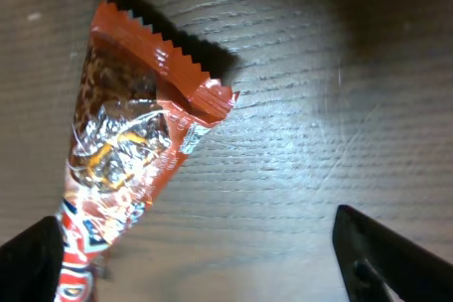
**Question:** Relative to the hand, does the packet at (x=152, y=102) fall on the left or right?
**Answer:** left

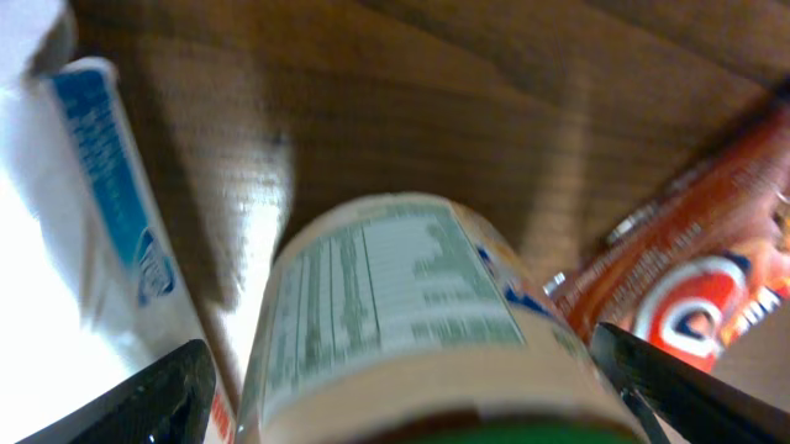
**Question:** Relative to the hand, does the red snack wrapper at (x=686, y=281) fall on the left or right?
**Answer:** right

